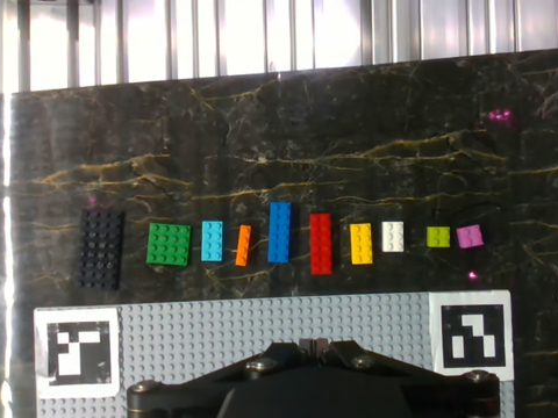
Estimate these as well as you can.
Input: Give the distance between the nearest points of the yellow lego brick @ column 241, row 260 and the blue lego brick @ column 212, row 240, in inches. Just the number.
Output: 0.5
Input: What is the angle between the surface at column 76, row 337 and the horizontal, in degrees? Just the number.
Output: 1
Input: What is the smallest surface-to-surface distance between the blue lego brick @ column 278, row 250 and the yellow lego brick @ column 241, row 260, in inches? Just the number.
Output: 0.6
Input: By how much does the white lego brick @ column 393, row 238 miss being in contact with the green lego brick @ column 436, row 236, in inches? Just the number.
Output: 0.7
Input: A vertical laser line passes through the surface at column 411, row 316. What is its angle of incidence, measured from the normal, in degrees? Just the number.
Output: 1
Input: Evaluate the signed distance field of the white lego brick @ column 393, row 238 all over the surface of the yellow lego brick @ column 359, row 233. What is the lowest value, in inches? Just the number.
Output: 0.4
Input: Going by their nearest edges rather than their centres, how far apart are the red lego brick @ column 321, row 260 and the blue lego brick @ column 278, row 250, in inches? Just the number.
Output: 0.6
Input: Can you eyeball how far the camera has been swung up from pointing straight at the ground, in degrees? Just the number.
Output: 5
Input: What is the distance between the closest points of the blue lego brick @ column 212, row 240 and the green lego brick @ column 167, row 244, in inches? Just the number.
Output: 0.4
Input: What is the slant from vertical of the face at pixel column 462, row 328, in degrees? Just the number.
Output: 89
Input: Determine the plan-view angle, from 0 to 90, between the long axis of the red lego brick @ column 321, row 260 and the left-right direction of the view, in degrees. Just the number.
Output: 90
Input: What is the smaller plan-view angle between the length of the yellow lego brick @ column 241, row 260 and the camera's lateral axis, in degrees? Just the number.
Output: 83
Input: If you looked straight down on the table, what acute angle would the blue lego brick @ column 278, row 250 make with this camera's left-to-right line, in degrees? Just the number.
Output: 86
